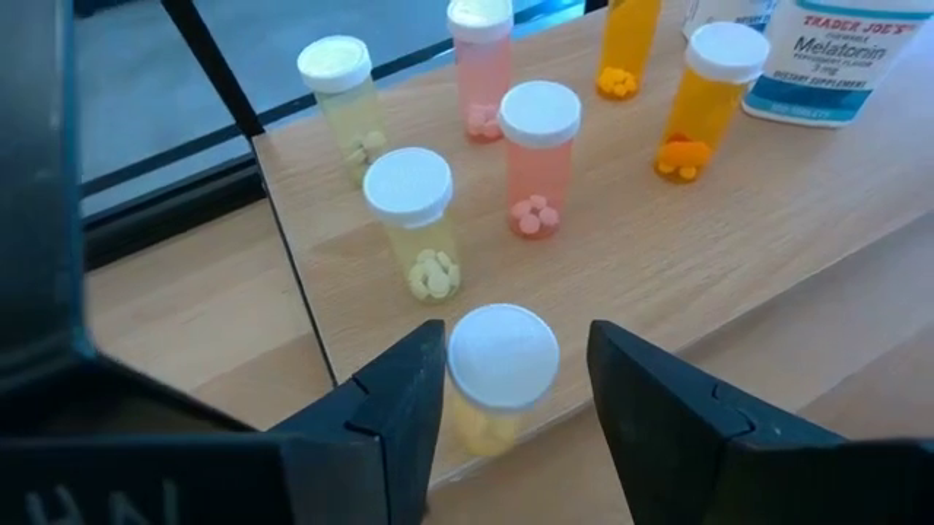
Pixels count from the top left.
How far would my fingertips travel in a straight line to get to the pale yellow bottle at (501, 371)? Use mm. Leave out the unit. 6
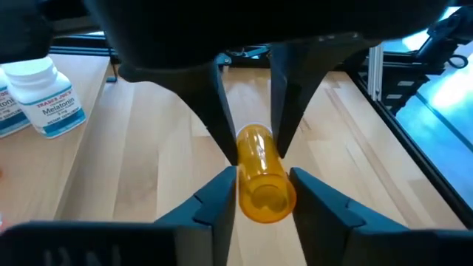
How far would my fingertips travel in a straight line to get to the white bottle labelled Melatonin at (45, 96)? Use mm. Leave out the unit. 260
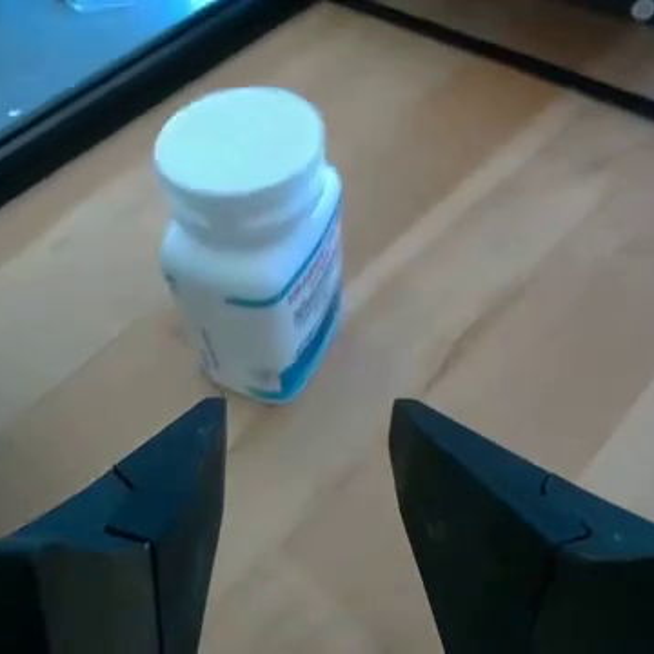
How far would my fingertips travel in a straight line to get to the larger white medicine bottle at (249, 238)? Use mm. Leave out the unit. 49
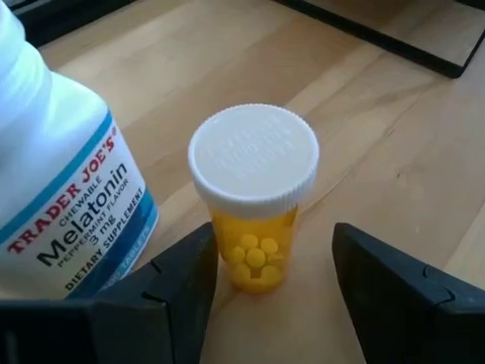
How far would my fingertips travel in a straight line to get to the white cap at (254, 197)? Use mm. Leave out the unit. 49
